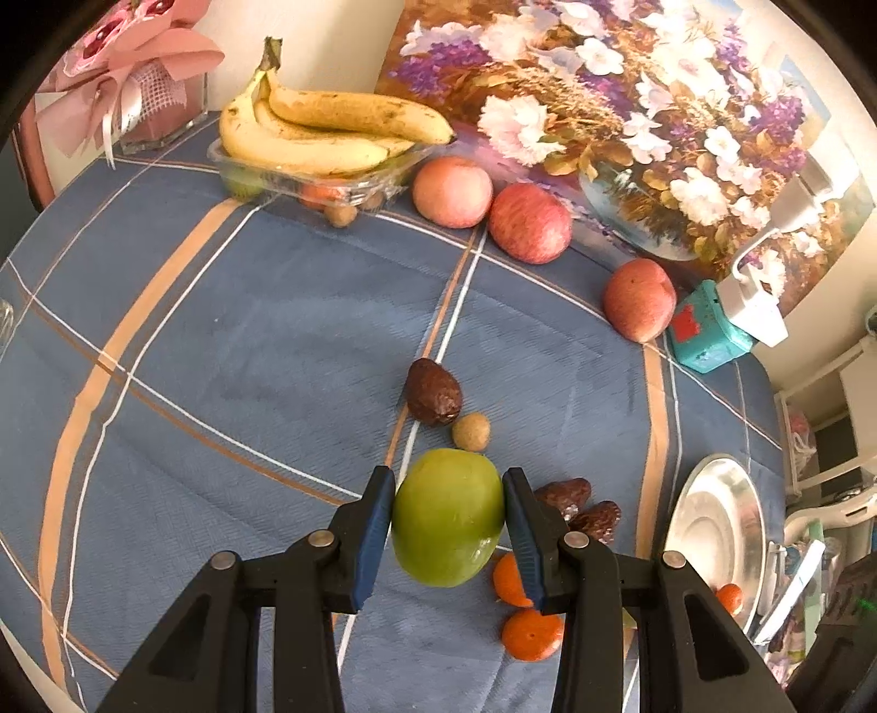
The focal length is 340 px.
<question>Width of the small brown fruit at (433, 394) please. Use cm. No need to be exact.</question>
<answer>3</answer>
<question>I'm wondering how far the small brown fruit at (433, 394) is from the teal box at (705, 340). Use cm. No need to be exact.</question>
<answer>31</answer>
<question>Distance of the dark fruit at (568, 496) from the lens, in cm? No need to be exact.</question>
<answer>19</answer>
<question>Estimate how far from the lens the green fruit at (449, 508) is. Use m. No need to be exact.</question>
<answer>0.09</answer>
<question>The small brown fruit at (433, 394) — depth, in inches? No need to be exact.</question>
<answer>8</answer>
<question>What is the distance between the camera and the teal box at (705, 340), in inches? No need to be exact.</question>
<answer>11</answer>
